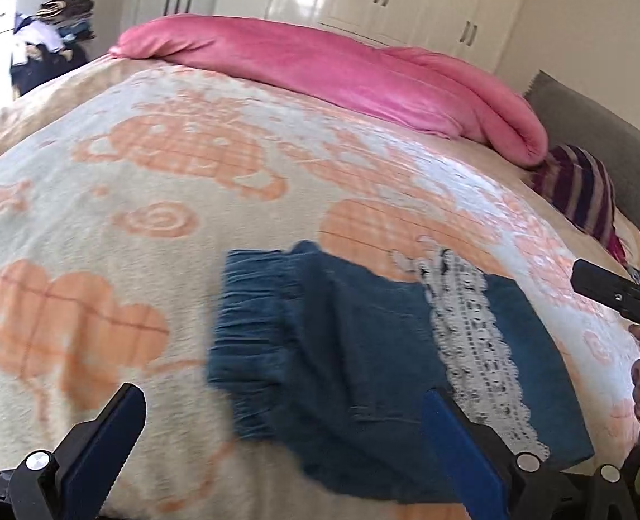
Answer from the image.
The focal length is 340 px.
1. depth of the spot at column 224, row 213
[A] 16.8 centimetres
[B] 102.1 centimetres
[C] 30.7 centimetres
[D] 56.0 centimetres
C
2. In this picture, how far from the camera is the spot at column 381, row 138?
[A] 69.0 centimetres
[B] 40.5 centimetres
A
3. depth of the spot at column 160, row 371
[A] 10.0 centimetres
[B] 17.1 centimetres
B
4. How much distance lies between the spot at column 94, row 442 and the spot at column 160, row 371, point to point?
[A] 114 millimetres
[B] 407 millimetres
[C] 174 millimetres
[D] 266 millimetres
A
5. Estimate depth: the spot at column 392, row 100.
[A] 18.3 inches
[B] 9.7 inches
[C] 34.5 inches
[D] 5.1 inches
C
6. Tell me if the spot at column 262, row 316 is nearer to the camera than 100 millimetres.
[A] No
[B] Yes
A
